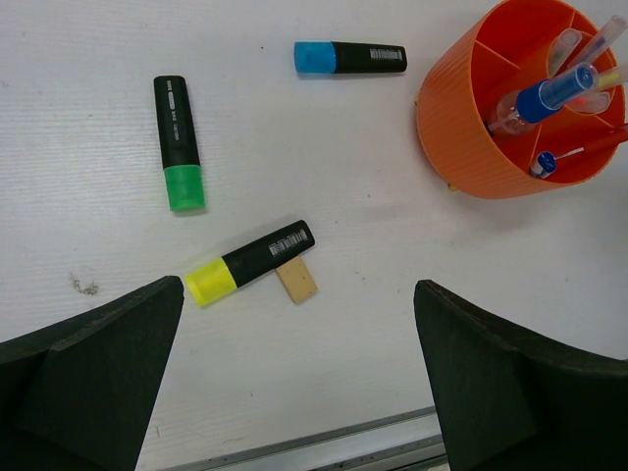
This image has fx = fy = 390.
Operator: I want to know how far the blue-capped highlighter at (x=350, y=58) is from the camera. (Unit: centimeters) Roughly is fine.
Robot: 33 centimeters.
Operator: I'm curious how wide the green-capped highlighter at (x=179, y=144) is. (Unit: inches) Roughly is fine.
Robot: 1 inch.
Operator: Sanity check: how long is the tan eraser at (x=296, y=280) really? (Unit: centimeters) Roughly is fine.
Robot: 3 centimeters.
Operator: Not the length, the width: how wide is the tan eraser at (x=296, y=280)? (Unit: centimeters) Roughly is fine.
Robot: 2 centimeters.
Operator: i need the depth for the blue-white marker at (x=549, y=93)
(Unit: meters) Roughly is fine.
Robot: 0.22 meters.
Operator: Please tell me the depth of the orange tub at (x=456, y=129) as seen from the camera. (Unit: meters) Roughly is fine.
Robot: 0.29 meters.
